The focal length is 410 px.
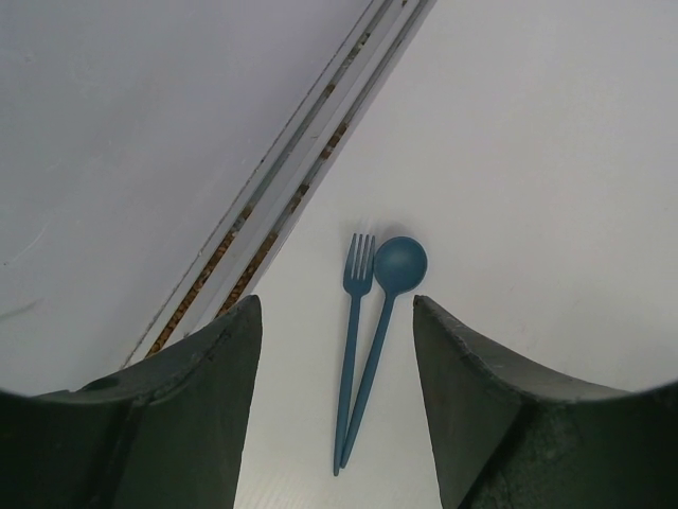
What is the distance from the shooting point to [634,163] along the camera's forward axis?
370 mm

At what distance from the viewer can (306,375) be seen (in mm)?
315

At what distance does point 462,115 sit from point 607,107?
0.141 meters

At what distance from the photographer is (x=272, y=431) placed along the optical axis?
30.6 cm

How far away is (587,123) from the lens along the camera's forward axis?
376 millimetres

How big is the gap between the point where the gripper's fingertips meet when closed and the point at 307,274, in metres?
0.184

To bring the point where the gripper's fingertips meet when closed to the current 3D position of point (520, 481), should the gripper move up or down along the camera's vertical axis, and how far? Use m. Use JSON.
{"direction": "down", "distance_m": 0.018}

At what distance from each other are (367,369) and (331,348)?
0.105ft

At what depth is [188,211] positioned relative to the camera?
323 millimetres

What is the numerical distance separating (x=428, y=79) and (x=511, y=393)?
1.195ft

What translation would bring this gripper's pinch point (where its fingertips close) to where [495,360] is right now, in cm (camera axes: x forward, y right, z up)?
(-6.2, 3.5, -0.4)

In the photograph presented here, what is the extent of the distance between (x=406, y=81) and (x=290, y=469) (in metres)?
0.338

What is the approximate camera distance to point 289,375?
31.4 cm

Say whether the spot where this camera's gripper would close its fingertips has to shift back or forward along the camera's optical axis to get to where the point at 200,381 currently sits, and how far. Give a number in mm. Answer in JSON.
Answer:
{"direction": "back", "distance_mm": 64}

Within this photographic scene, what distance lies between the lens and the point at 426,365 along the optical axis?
12.7 cm

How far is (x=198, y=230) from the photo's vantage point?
357 millimetres

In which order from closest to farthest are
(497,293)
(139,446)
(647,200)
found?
(139,446) → (497,293) → (647,200)

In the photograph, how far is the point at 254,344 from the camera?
139 mm

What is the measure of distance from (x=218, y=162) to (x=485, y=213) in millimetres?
225

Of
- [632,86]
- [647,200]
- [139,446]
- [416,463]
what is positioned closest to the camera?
[139,446]

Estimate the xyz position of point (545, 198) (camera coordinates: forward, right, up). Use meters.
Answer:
(0.357, 0.177, 0.049)

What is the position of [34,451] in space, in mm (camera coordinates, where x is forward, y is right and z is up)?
(45, -34, -22)

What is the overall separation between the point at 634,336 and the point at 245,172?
36.4cm

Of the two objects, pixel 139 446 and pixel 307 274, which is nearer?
pixel 139 446

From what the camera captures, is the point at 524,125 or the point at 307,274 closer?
the point at 307,274

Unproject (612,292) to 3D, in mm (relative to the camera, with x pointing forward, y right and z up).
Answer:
(342, 227, -31)

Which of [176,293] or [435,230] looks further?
[176,293]
